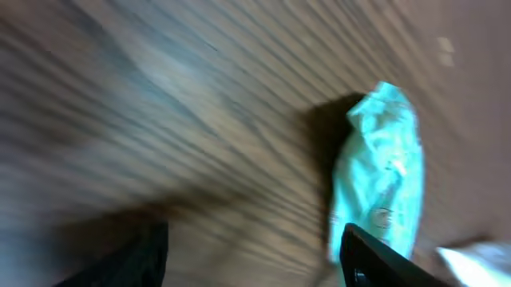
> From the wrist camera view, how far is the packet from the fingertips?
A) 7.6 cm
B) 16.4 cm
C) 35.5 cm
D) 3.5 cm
A
